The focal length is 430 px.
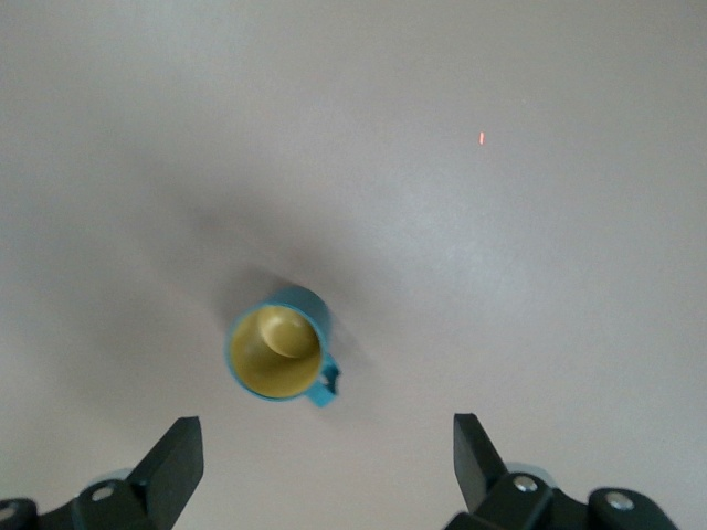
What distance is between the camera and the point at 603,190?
1.316 ft

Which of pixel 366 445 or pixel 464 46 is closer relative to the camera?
pixel 464 46

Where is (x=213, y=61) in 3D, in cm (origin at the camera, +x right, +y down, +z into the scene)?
(-13.6, -19.6, 40.5)

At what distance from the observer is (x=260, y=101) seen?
1.337 ft

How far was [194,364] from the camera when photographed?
0.438m

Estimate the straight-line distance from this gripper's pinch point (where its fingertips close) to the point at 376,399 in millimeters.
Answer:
281

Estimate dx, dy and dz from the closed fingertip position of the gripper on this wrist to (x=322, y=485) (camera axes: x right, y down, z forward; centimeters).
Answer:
(-2.5, 16.9, 28.2)

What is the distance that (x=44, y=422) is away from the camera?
0.452 metres

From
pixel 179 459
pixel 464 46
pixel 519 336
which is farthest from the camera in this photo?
pixel 519 336

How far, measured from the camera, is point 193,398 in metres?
0.442

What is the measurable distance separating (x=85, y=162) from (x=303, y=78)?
232 millimetres

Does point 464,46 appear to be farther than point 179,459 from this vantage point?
Yes

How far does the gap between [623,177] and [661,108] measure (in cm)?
6.9

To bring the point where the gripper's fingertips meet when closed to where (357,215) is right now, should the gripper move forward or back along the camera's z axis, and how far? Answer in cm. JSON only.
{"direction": "forward", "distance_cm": 25.1}

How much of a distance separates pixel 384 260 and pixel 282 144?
0.490 ft

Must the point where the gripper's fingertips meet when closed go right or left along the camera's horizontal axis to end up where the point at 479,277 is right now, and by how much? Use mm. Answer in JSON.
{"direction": "right", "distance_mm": 131}

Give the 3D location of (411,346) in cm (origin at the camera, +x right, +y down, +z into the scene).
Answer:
(5.5, 7.9, 42.6)

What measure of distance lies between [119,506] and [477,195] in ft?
1.227

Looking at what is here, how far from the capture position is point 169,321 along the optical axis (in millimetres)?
434

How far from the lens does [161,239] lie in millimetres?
426

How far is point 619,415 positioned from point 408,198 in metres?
0.303

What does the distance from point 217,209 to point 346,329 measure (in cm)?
17.4

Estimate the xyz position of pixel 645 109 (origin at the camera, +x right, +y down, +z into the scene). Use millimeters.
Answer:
(268, -145, 392)

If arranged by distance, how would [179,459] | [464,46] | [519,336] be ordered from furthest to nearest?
[519,336] > [464,46] > [179,459]

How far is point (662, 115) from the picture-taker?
0.391m

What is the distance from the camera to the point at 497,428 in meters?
0.431
